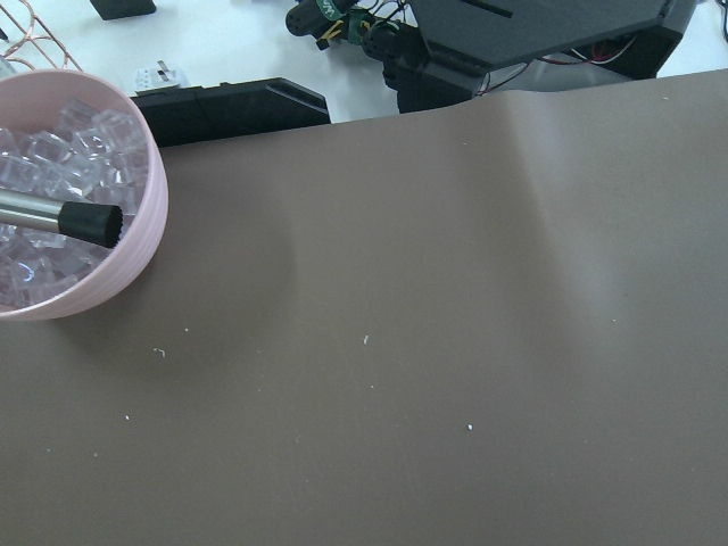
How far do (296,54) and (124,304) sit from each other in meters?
0.374

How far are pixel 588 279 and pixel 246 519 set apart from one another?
31.6 centimetres

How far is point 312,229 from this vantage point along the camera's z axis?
45.2 cm

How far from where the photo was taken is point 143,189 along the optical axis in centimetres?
41.1

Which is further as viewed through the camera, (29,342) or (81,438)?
(29,342)

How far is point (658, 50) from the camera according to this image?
1.809 ft

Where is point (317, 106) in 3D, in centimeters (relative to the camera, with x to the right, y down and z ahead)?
(-4.2, -15.3, 47.7)

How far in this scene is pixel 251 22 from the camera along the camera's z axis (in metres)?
0.665

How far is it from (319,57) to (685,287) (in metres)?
0.467

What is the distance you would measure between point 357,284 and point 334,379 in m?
0.078

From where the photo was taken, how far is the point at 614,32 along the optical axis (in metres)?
0.473

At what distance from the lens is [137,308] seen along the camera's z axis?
0.441 metres

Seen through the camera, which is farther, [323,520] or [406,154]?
[406,154]

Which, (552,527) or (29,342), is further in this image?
(29,342)

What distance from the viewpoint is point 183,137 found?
19.34 inches

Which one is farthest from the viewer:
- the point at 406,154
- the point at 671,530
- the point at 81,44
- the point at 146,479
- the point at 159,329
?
the point at 81,44

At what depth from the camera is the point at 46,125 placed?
1.429 ft

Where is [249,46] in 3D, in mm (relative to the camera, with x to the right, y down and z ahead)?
(-142, -284, 653)

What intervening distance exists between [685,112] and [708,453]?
11.24 inches

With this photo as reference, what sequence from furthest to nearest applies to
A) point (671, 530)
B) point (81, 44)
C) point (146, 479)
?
1. point (81, 44)
2. point (146, 479)
3. point (671, 530)

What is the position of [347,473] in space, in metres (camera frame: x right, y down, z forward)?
(-0.012, 0.144, 0.385)

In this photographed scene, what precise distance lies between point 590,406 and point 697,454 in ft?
0.252

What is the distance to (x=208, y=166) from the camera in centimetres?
48.2
